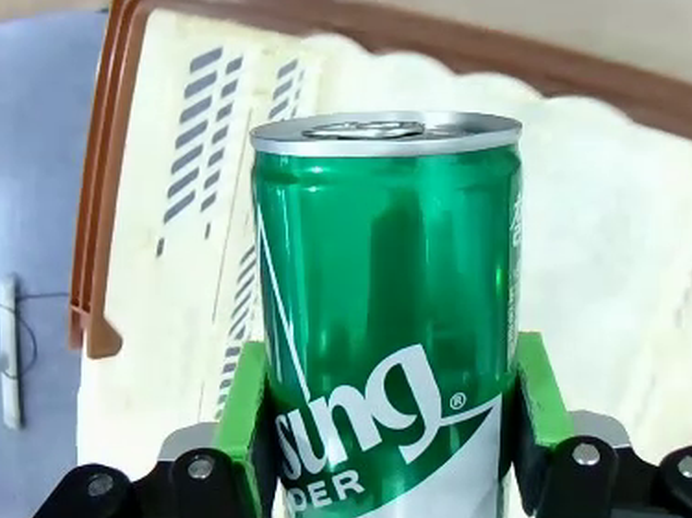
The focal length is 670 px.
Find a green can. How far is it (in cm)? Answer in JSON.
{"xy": [386, 209], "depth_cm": 10.6}
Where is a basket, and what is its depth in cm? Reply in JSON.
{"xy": [689, 212], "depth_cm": 36.4}
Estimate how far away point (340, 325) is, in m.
0.111
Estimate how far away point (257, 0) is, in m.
0.205
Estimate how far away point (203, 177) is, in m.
0.305
